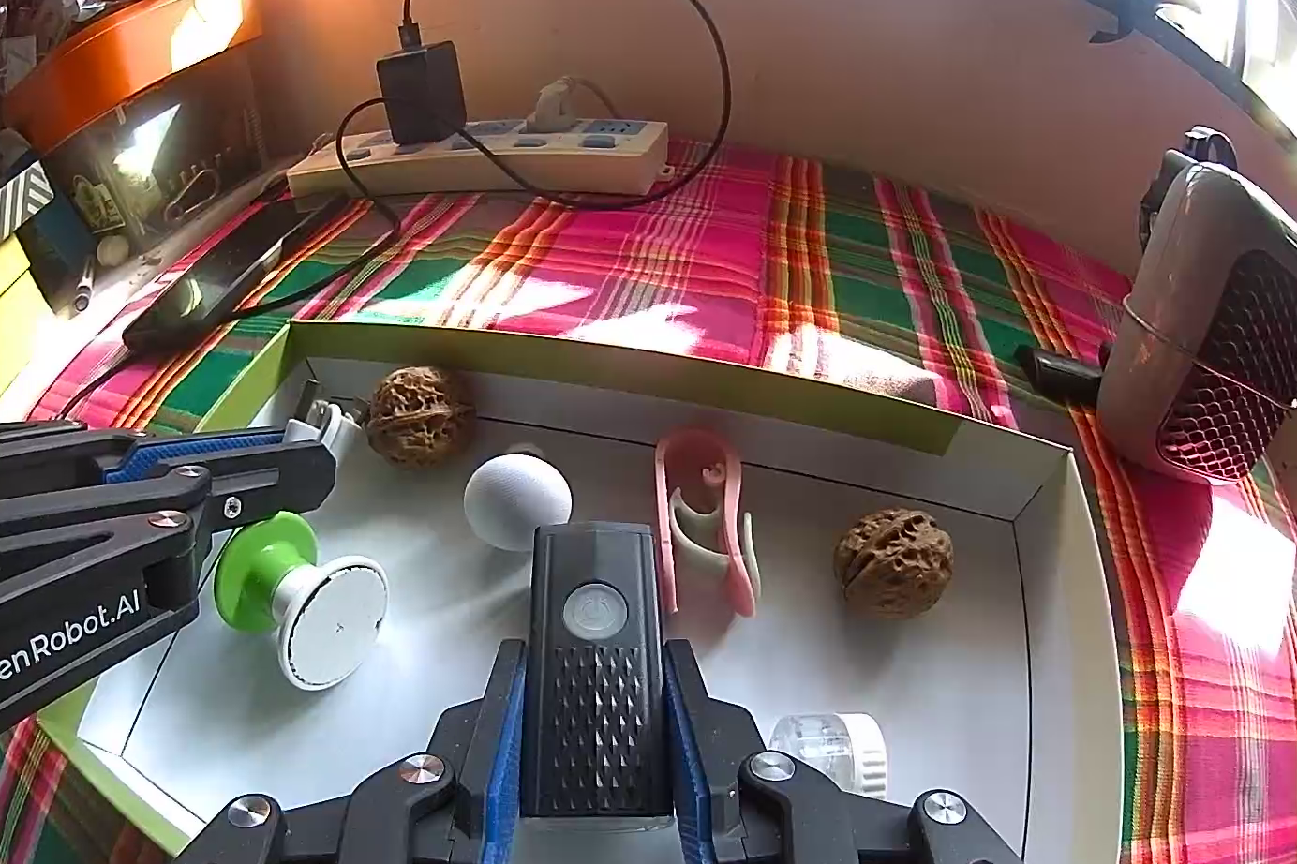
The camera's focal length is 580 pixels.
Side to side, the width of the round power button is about 1.3 cm.
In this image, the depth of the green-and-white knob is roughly 10.9 cm.
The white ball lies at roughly 13.4 cm from the camera.
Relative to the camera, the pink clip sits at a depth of 13.6 cm.
